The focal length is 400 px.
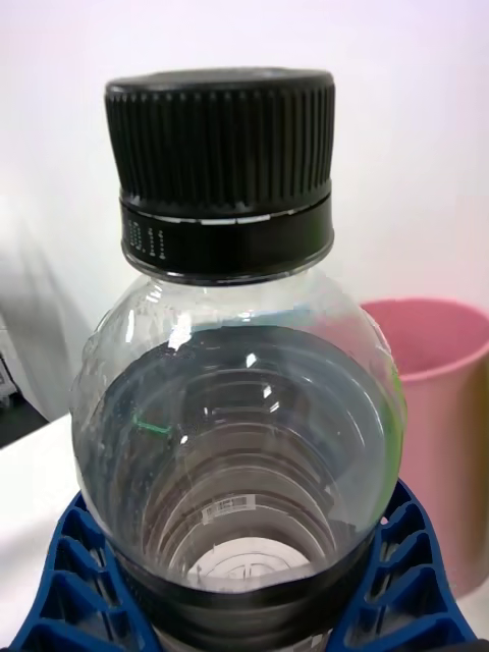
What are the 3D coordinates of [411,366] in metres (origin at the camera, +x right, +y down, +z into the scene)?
(0.172, 0.037, 0.401)

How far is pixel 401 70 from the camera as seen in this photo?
0.33 meters

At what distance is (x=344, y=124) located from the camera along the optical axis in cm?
38.6

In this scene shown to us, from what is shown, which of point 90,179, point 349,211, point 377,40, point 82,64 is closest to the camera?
point 377,40

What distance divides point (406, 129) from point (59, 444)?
0.75 meters

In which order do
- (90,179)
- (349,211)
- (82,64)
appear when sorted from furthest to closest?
1. (90,179)
2. (82,64)
3. (349,211)

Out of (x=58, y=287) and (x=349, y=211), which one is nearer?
(x=349, y=211)

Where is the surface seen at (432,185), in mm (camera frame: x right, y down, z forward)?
(169, -126, 350)

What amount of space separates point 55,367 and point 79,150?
1.17m

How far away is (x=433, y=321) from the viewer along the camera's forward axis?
0.37 metres

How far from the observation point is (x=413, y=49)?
0.32m

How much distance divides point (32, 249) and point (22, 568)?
107.8cm

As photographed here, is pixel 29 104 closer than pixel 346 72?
No

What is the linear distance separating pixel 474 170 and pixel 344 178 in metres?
0.12

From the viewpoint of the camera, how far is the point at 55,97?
0.79 metres

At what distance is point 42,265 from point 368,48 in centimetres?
121.1

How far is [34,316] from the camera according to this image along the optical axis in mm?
1654

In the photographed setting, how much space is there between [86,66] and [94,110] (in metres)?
0.07

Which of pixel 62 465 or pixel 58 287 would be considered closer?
pixel 62 465

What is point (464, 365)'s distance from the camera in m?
0.26

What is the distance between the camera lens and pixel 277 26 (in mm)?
396

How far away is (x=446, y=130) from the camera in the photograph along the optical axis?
1.067ft

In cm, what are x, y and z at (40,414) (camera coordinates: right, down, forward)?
(-121.1, 51.5, 240.8)
